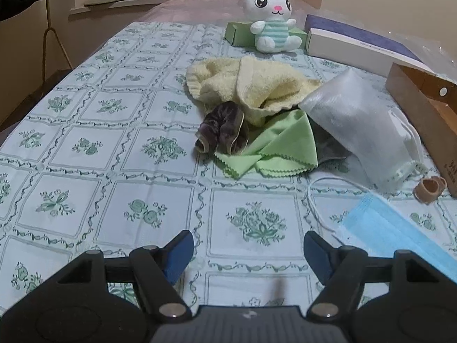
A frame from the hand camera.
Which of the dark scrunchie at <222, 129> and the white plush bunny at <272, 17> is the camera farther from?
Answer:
The white plush bunny
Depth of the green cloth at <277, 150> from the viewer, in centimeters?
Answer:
27.8 centimeters
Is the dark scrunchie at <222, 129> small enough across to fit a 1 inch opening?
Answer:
No
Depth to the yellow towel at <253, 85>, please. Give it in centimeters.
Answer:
26.4 centimeters
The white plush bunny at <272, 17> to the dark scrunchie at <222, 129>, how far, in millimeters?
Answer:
380 millimeters
